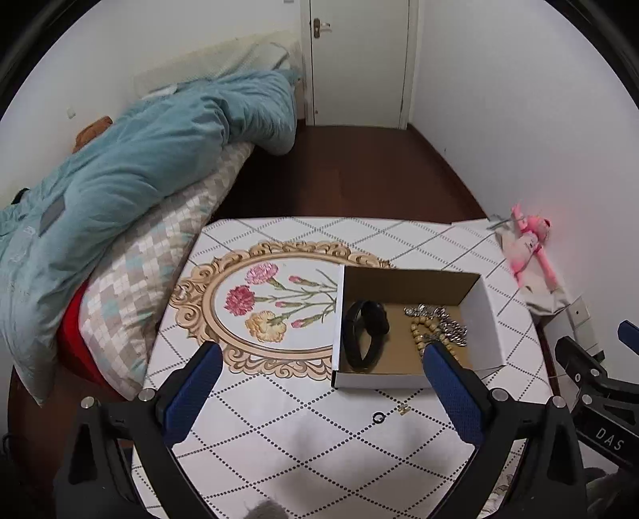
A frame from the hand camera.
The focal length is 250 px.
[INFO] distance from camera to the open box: 22.5 cm
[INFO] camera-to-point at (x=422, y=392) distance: 23.7 cm
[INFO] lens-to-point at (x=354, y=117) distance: 186.1 cm
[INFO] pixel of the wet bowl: not in the image
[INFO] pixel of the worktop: (x=279, y=418)
